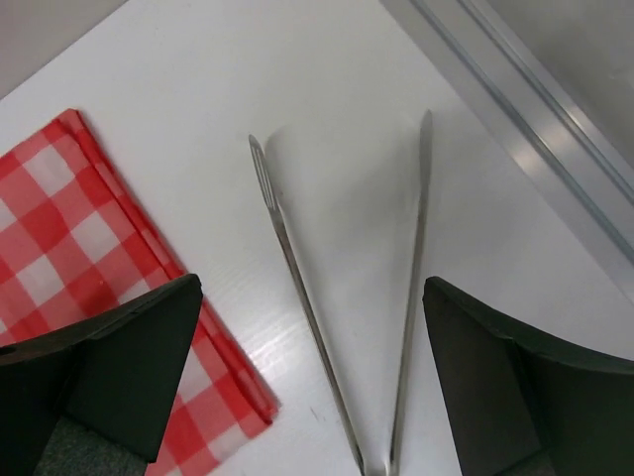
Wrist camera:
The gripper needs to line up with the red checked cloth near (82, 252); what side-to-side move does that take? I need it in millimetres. Left: 182 mm.
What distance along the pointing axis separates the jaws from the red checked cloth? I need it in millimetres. ~98 mm.
